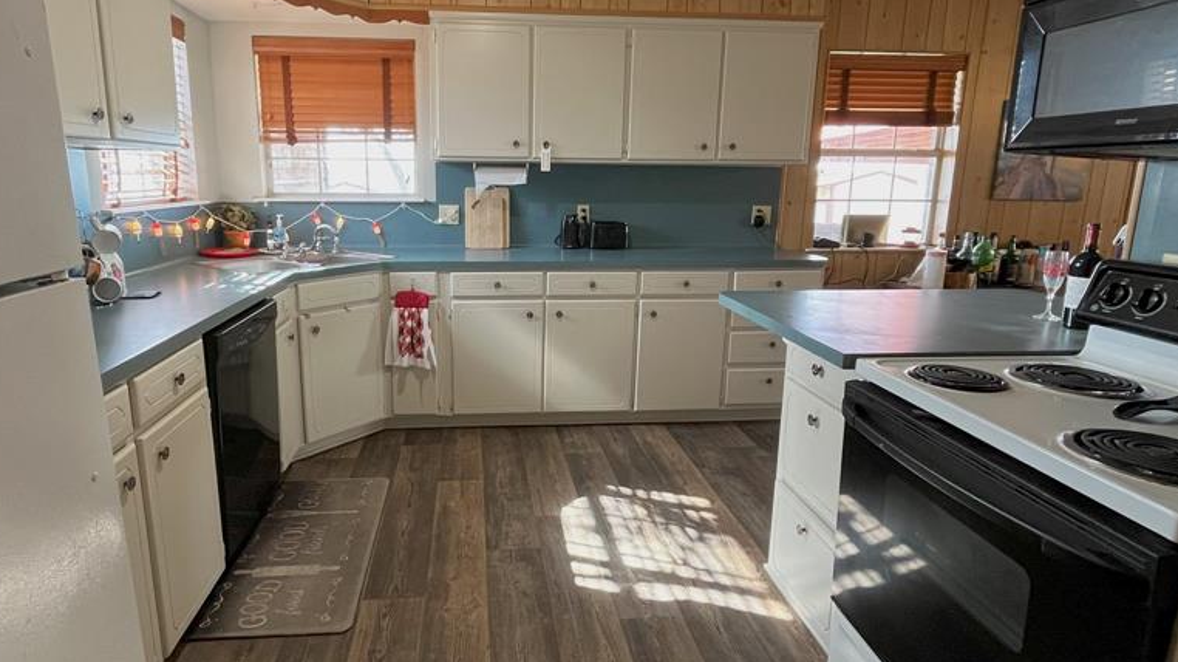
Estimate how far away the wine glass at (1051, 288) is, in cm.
187.8
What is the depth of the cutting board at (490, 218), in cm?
368.9
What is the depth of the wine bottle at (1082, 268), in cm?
174.6
